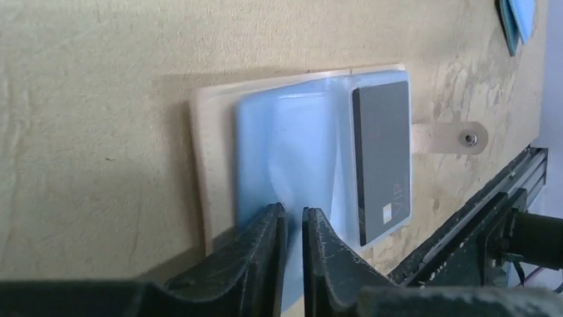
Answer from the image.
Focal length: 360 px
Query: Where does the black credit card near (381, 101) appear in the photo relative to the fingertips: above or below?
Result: Above.
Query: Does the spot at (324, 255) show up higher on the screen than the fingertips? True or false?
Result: False.
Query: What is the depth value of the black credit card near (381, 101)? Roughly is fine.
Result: Approx. 19 cm.
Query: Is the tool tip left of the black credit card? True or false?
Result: True.
